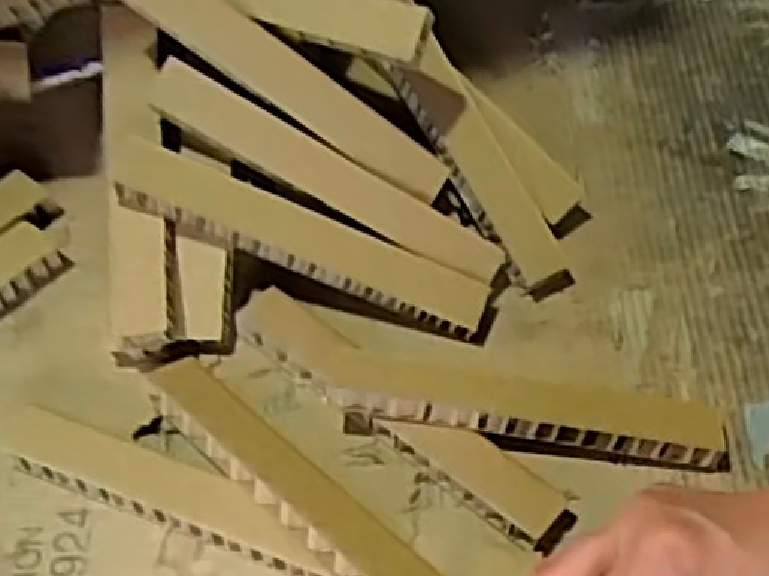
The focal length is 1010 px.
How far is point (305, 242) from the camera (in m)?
0.530
